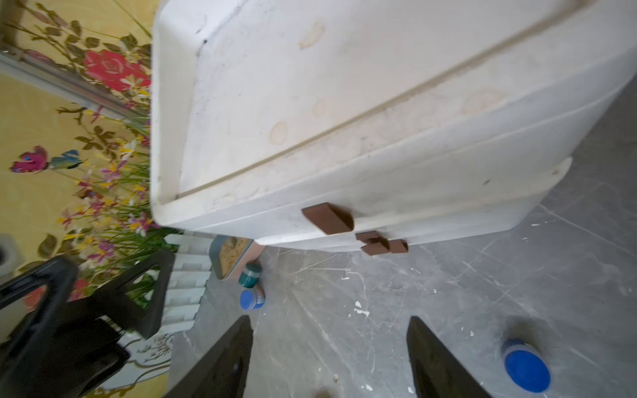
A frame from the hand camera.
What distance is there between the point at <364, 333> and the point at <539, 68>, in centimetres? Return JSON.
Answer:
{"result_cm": 32.2}
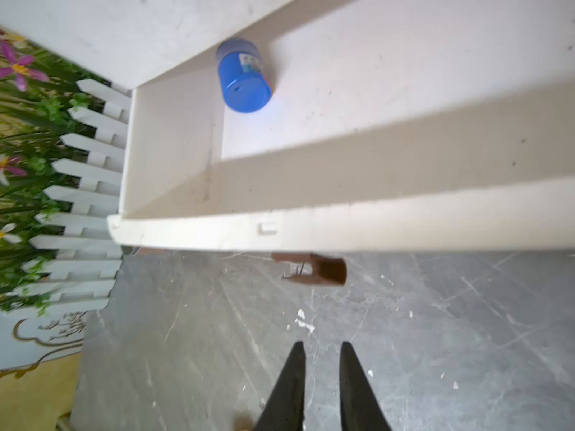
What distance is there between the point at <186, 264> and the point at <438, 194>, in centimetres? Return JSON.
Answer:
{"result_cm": 34.8}
